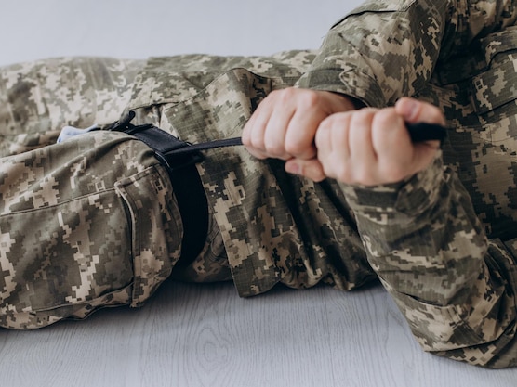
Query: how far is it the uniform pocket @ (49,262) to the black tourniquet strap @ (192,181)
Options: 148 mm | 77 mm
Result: 148 mm
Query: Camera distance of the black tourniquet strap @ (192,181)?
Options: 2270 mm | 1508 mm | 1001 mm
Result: 1001 mm
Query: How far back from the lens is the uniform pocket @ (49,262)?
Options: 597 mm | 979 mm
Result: 979 mm
